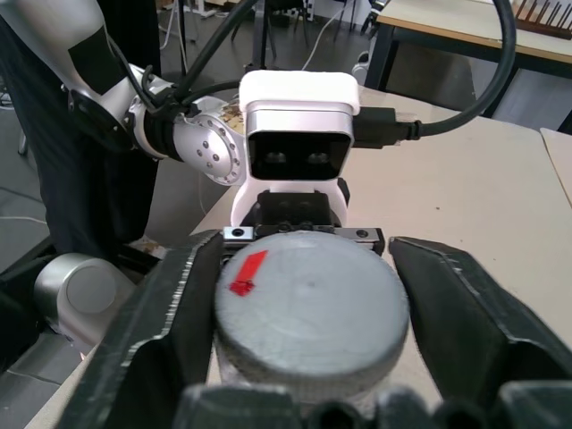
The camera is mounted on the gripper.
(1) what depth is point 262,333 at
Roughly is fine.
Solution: 0.07m.
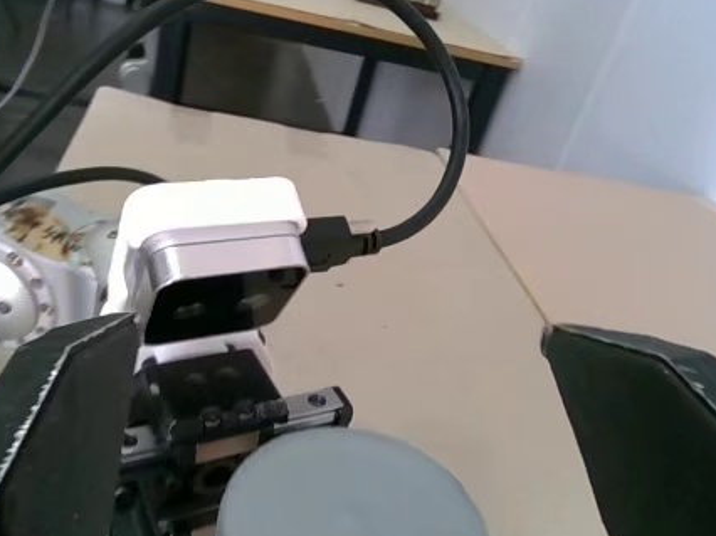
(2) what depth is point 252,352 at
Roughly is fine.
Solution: 0.19m.
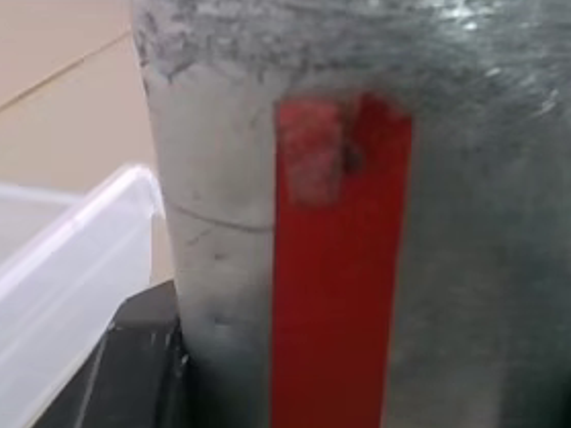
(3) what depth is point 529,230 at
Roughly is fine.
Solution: 0.06m.
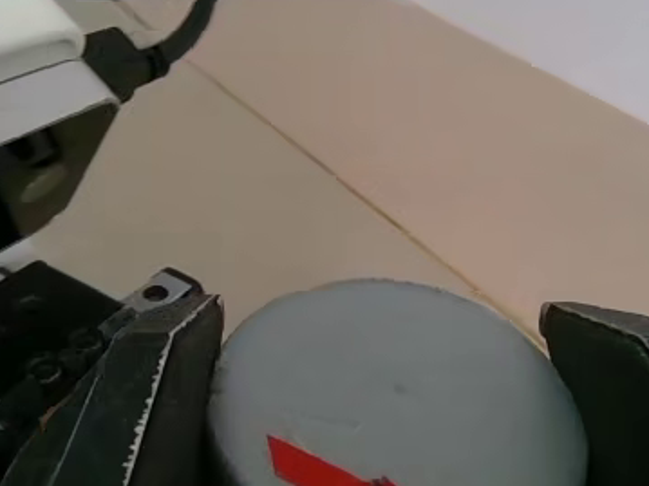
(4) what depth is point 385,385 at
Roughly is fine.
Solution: 0.09m.
